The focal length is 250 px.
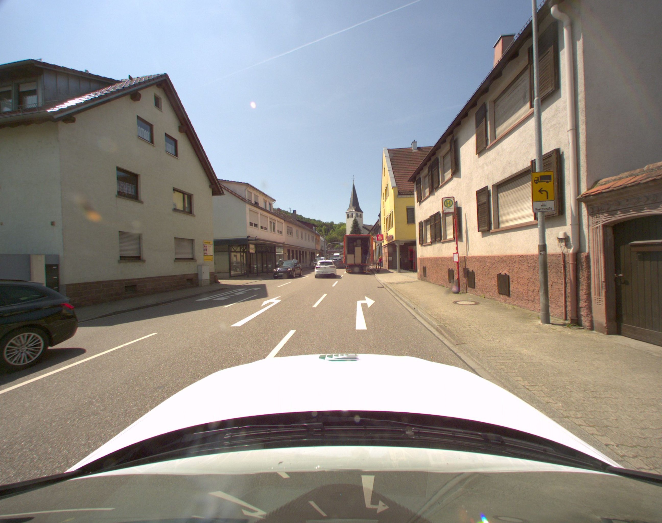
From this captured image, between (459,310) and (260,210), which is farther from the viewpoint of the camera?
(260,210)

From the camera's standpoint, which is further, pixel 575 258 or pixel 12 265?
pixel 12 265

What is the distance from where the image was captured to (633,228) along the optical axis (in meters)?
4.12

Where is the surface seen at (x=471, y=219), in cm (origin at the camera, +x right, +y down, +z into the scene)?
(496, -146, 903)

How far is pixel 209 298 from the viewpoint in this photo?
1151cm

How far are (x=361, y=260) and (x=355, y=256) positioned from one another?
4.01 metres

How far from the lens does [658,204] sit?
3.64 meters

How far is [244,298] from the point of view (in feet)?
35.2

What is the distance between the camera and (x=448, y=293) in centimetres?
956

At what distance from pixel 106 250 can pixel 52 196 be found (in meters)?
2.51

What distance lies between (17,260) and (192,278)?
25.9 feet

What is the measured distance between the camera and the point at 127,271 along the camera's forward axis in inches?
456

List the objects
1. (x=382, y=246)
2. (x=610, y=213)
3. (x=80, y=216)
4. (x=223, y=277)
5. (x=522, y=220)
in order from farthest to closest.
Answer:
(x=382, y=246) > (x=223, y=277) > (x=80, y=216) > (x=522, y=220) > (x=610, y=213)

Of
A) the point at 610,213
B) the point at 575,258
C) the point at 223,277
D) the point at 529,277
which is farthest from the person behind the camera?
the point at 223,277

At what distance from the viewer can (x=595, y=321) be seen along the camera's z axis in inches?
182

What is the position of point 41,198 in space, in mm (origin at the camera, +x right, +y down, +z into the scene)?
(-10998, -2292, 9268)

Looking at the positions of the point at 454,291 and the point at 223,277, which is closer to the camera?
the point at 454,291

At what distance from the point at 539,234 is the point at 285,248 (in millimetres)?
29924

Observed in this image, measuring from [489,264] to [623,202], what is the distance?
394 centimetres

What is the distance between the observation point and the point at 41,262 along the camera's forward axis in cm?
858

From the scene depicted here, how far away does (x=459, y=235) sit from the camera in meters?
9.97

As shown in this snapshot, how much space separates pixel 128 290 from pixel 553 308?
52.5 feet

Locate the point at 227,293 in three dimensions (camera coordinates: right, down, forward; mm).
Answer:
(-5784, 1755, 13196)
